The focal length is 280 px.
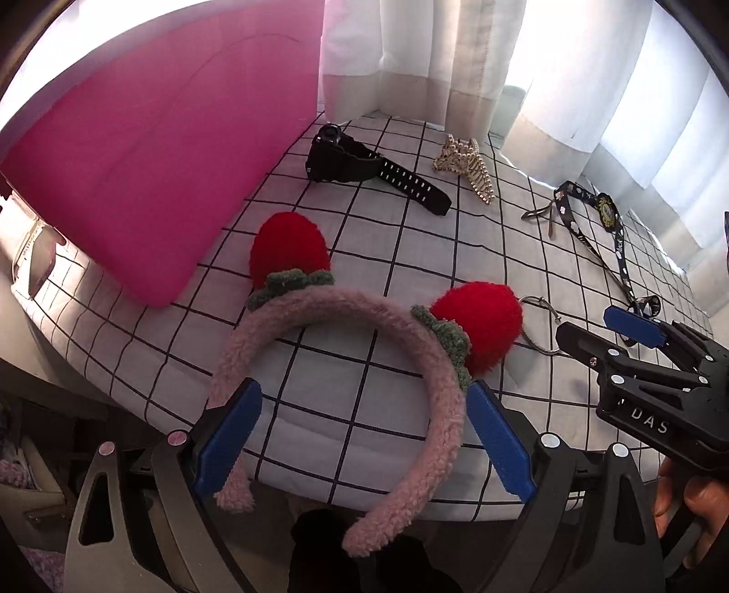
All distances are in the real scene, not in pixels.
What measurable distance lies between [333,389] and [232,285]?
10.8cm

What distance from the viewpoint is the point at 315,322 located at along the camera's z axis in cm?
18.5

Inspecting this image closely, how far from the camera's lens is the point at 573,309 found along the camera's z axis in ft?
0.660

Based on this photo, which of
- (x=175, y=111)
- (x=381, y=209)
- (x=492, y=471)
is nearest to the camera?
(x=175, y=111)

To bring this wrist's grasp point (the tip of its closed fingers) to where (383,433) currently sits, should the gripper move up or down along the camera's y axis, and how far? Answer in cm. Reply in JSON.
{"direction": "down", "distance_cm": 4.2}

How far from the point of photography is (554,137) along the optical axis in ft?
0.705

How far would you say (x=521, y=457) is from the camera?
2.49 inches

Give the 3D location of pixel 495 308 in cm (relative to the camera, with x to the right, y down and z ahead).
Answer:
(7.9, 0.3, 15.6)

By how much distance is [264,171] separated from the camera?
0.244 m

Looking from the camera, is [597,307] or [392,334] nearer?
[392,334]

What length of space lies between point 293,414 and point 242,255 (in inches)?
5.06

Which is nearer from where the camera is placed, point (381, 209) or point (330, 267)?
point (330, 267)

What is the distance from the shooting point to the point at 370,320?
0.161 meters

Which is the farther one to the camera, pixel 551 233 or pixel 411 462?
pixel 551 233

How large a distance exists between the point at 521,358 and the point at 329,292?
0.144m

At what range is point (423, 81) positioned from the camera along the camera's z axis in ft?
0.841

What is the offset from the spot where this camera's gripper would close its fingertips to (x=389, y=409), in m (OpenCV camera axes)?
(0.015, 0.029, 0.031)

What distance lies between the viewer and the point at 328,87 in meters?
0.262

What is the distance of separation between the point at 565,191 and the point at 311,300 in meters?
0.304

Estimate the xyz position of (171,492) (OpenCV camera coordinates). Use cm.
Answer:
(-4.8, 4.7, 4.5)

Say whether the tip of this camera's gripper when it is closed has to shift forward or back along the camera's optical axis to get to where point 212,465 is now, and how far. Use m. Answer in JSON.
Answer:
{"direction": "back", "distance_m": 0.067}

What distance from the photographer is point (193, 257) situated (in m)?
0.191

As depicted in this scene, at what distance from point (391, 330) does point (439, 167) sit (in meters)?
0.193

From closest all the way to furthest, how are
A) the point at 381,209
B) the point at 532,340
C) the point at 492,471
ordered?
the point at 492,471
the point at 532,340
the point at 381,209

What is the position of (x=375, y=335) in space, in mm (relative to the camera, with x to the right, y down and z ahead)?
(7, 21, 182)

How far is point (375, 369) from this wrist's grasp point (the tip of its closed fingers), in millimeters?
43

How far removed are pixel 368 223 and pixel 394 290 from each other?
6.6cm
